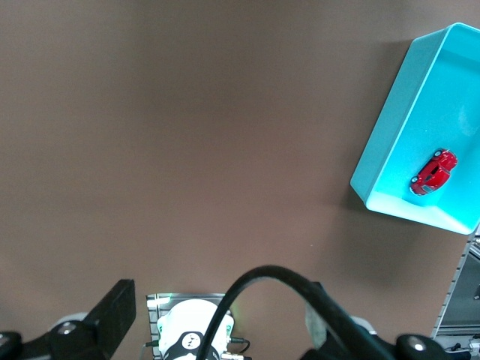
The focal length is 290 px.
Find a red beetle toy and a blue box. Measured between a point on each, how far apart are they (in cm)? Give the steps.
Red beetle toy: at (433, 175), depth ≈ 59.0 cm
Blue box: at (430, 112), depth ≈ 57.0 cm
Gap across the image ≈ 12.8 cm
Depth gap = 59.0 - 57.0 = 2.0 cm
Distance = √(gap across the image² + depth gap²) = √(12.8² + 2.0²) = 13.0 cm
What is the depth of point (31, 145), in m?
0.54
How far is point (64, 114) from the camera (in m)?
0.52
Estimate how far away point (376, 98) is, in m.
0.55
